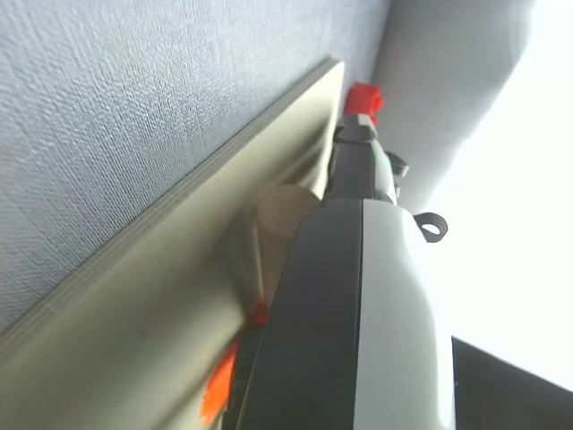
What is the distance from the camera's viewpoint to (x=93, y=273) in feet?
0.22

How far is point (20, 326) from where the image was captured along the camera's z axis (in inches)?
2.24

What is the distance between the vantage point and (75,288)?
64 millimetres

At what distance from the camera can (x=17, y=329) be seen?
5.6 centimetres

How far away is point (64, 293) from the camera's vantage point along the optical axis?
6.2 cm
